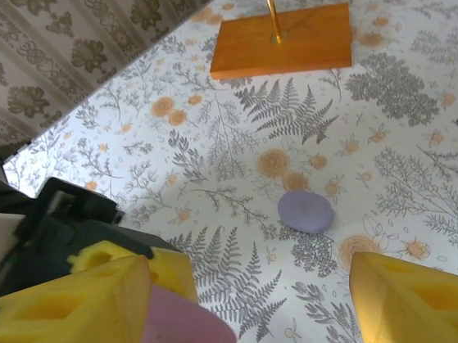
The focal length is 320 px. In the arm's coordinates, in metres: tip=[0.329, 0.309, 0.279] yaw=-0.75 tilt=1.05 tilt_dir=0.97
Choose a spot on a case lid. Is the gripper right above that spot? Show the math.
Case lid: pixel (183, 320)
Spot straight below the gripper: (319, 330)
Gap right in the image ≈ -0.032 m
Gap up in the image ≈ -0.009 m, after correcting for the viewing angle (in raw pixels, the point is above the landing spot)
Image right, in the arm's axes = (cos(yaw), sin(yaw)) = (cos(-0.75), sin(-0.75)) = (0.732, -0.682)
Image up, in the arm's axes = (-sin(yaw), cos(yaw)) = (0.682, 0.732)
Move = gap right · image right + gap up · image up = -0.032 · (0.732, -0.682) + (-0.009) · (0.682, 0.732) = (-0.030, 0.015) m
Target = tip + move = (0.329, 0.309) + (-0.030, 0.015) = (0.299, 0.324) m
Length of the move = √((-0.030)² + 0.015²) = 0.034 m
Lined up (within 0.02 m)? 0.034 ≥ 0.02, so no
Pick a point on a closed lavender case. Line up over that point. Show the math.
Closed lavender case: pixel (306, 211)
Spot straight below the gripper: (319, 330)
Gap right in the image ≈ 0.003 m
Gap up in the image ≈ 0.110 m
Image right, in the arm's axes = (cos(yaw), sin(yaw)) = (cos(-0.75), sin(-0.75)) = (0.732, -0.682)
Image up, in the arm's axes = (-sin(yaw), cos(yaw)) = (0.682, 0.732)
Move = gap right · image right + gap up · image up = 0.003 · (0.732, -0.682) + 0.110 · (0.682, 0.732) = (0.077, 0.078) m
Target = tip + move = (0.329, 0.309) + (0.077, 0.078) = (0.406, 0.387) m
Length of the move = √(0.077² + 0.078²) = 0.110 m
Lined up already (within 0.02 m)? 0.110 ≥ 0.02, so no
